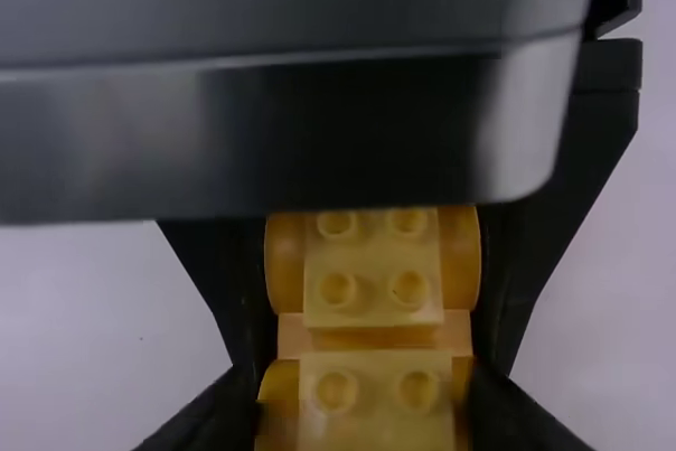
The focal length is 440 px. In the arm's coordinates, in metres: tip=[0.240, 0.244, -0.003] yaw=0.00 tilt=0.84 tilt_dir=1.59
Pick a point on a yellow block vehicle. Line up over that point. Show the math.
Yellow block vehicle: at (374, 337)
Going straight down, the gripper lands at: (362, 386)
Error right in the image ≈ 0.002 m
Error up in the image ≈ 0.011 m
Image right, in the arm's axes = (cos(yaw), sin(yaw)) = (cos(0.00), sin(0.00)) = (1.000, 0.000)
Image up, in the arm's axes = (-sin(yaw), cos(yaw)) = (0.000, 1.000)
Move = error right · image right + error up · image up = 0.002 · (1.000, 0.000) + 0.011 · (0.000, 1.000) = (0.002, 0.011) m
Goal = tip + move = (0.240, 0.244) + (0.002, 0.011) = (0.242, 0.255) m
Distance to move = √(0.002² + 0.011²) = 0.011 m
Lined up before moving (within 0.02 m)? 0.011 < 0.02, so yes
